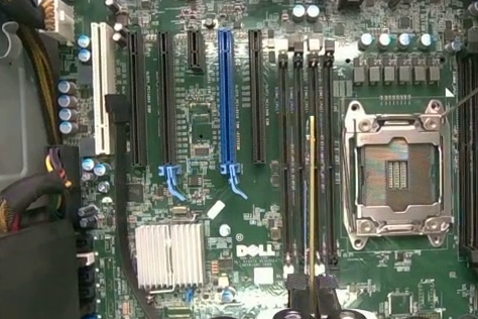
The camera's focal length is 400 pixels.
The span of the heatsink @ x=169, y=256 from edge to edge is 0.04 m.
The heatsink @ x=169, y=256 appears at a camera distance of 0.27 m.
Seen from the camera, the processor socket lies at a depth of 0.28 m.
